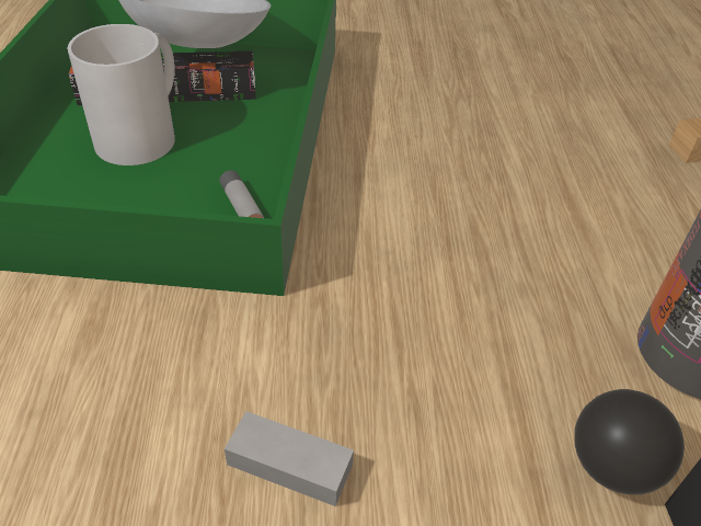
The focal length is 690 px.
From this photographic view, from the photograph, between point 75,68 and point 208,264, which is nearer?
point 208,264

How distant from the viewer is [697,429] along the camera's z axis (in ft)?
1.555

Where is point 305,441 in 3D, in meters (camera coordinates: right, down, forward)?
(-0.029, 0.112, 0.433)

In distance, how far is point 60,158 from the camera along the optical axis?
25.82 inches

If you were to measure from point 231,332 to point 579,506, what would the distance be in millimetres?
268

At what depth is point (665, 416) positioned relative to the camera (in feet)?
1.339

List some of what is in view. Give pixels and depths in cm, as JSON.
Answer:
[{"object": "battery", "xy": [239, 195], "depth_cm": 59.9}, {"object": "block", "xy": [289, 458], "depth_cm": 42.4}, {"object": "ball", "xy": [629, 442], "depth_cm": 40.0}, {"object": "mug", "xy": [125, 91], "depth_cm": 59.9}]

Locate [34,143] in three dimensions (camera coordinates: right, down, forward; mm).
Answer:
(-308, -117, 672)

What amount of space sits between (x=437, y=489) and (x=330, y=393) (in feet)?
0.323

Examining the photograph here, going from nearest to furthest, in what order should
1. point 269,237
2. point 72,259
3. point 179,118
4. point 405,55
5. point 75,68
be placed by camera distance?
point 269,237 < point 72,259 < point 75,68 < point 179,118 < point 405,55

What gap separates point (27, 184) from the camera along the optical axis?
0.626 metres

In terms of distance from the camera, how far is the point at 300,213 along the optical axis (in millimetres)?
613

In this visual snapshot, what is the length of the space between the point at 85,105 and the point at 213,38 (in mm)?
138

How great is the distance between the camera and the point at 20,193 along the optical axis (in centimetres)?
61.7

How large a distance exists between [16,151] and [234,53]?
0.241 metres

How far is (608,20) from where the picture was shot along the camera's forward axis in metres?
0.920

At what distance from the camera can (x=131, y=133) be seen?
0.629 meters

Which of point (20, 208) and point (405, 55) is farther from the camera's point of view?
point (405, 55)
